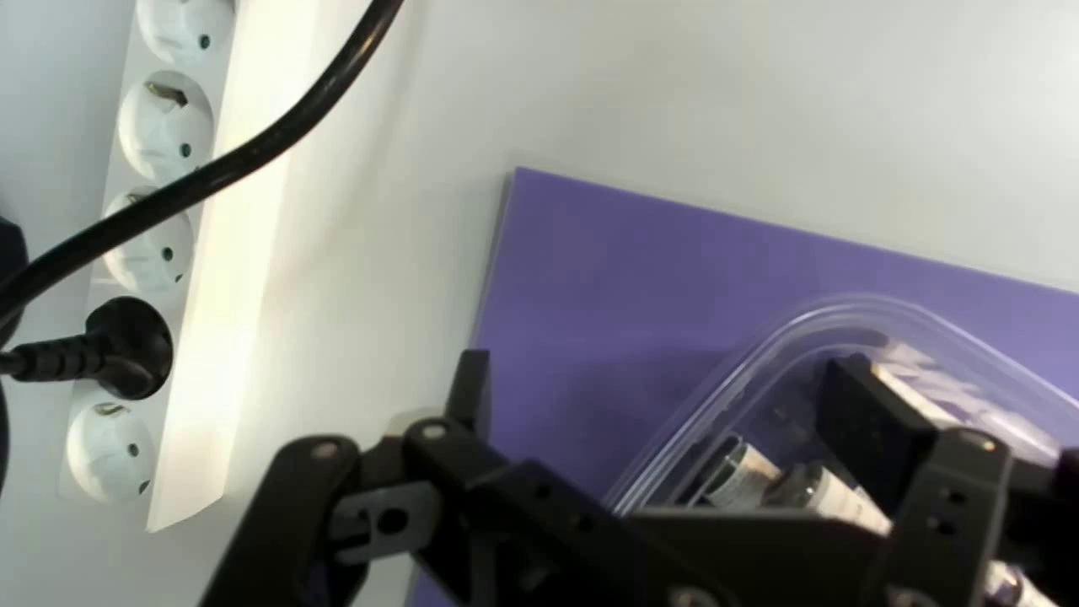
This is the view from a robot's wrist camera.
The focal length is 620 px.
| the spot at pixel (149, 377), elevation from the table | 44 mm |
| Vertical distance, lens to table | 234 mm |
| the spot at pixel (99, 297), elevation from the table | 40 mm |
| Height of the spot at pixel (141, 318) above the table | 43 mm |
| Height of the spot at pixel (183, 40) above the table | 28 mm |
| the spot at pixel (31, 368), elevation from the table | 80 mm |
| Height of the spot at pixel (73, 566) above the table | 0 mm |
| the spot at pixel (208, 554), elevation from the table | 0 mm |
